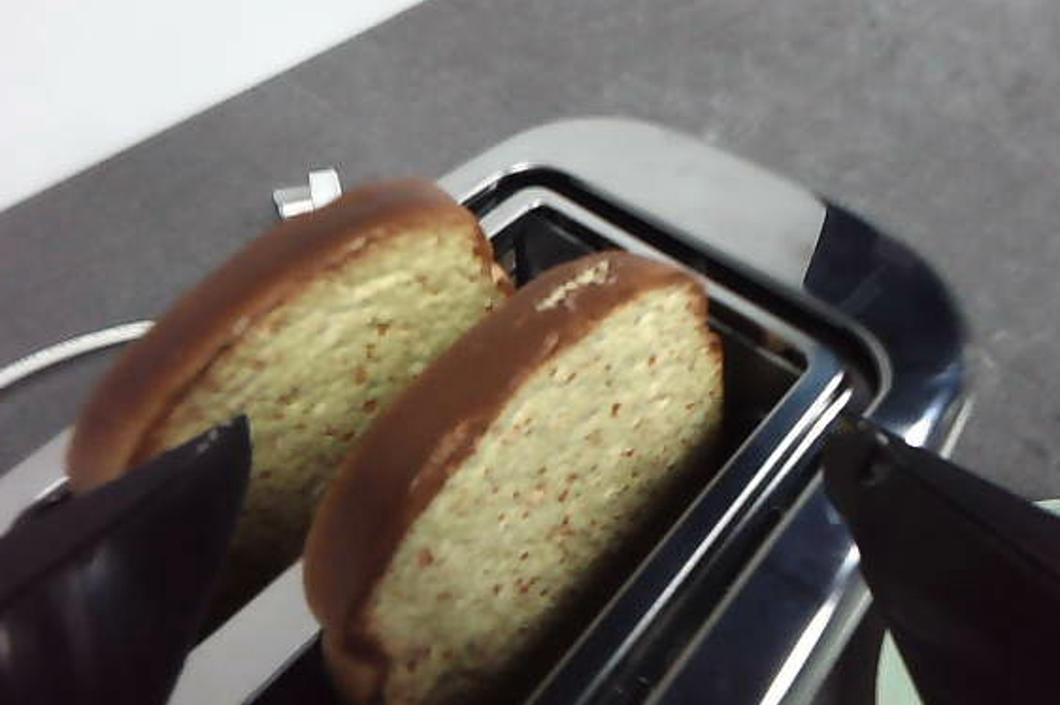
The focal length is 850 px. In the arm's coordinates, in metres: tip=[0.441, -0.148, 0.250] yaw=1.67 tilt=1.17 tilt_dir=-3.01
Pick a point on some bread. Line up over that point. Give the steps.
Bread: pixel (472, 521)
Going straight down, the gripper lands at: (571, 641)
Error right in the image: about -0.015 m
Error up in the image: about 0.004 m
Image right, in the arm's axes = (cos(yaw), sin(yaw)) = (cos(1.67), sin(1.67)) = (-0.099, 0.995)
Image up, in the arm's axes = (-sin(yaw), cos(yaw)) = (-0.995, -0.099)
Move = error right * image right + error up * image up = -0.015 * (-0.099, 0.995) + 0.004 * (-0.995, -0.099) = (-0.002, -0.015) m
Target = tip + move = (0.441, -0.148) + (-0.002, -0.015) = (0.439, -0.163) m
Distance to move = sqrt((-0.002)^2 + (-0.015)^2) = 0.015 m
Lined up before the move (within 0.02 m)? 0.015 < 0.02, so yes
